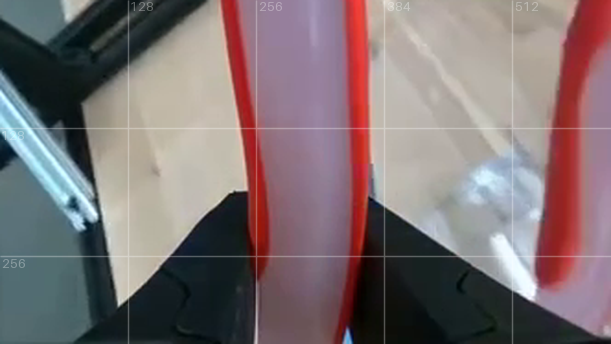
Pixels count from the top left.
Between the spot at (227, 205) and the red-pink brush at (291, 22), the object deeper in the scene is the spot at (227, 205).
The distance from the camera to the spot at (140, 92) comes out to 0.425 m.
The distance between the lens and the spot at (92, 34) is 0.462 m.
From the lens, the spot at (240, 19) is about 0.069 m away.
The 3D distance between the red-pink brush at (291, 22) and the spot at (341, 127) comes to 0.015 m.
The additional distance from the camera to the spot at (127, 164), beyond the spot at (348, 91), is 0.329 m.
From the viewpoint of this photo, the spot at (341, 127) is 0.075 m away.
